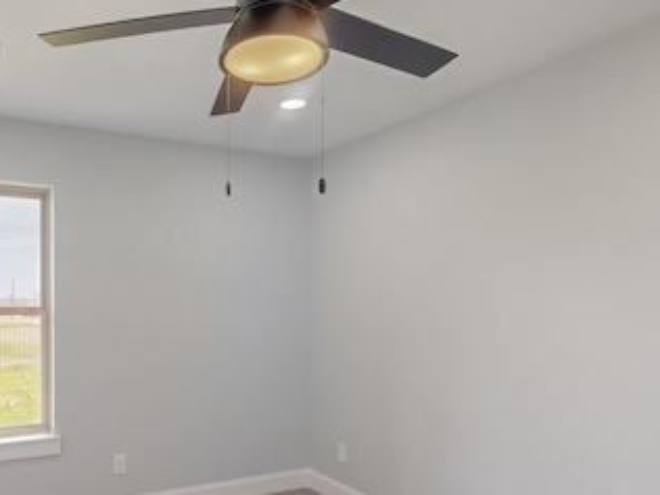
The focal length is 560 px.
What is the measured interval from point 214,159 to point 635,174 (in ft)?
7.97

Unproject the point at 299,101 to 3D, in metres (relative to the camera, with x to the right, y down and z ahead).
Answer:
(-0.19, -0.76, 3.07)

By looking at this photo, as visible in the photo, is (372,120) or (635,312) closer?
(635,312)

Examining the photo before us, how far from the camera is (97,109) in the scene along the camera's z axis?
303cm

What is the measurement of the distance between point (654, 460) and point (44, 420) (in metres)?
3.12

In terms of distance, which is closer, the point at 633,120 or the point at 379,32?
the point at 379,32

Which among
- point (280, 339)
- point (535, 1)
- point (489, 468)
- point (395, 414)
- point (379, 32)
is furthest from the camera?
point (280, 339)

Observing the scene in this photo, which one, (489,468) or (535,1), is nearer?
(535,1)

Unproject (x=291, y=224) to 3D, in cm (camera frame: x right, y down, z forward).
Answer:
(-32, -15, 414)

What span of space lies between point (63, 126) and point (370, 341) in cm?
232

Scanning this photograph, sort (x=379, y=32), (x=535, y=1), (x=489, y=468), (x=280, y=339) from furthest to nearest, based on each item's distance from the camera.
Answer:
(x=280, y=339)
(x=489, y=468)
(x=535, y=1)
(x=379, y=32)

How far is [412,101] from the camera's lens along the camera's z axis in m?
3.18

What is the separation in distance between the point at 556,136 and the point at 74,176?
260cm

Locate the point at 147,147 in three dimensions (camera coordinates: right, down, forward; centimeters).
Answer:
(-121, -64, 354)

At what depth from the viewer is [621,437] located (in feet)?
7.83

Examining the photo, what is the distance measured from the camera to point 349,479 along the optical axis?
3.68 m

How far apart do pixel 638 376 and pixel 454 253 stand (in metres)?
1.07

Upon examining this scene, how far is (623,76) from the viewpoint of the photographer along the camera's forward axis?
2527mm

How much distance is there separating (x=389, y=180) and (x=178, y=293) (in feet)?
5.02

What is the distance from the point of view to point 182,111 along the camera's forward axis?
3.14 meters

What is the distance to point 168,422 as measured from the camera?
11.4 feet

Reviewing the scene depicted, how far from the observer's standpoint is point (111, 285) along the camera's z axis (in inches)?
131

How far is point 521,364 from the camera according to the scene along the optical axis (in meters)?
2.78
